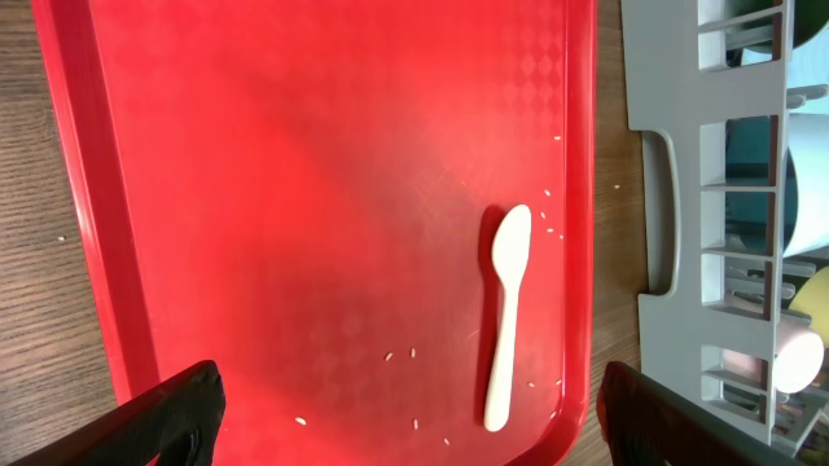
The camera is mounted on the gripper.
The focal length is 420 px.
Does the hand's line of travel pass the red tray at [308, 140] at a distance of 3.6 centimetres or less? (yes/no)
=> No.
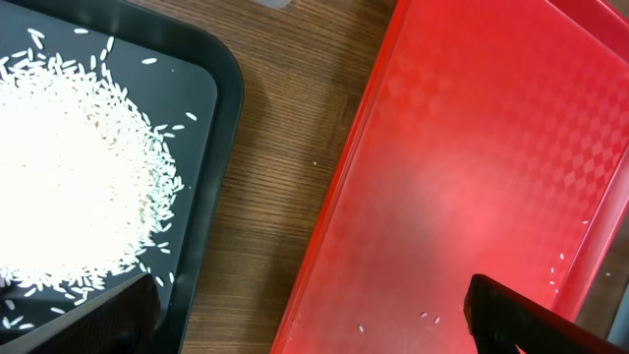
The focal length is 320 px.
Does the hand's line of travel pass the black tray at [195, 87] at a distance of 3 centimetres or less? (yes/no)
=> No.
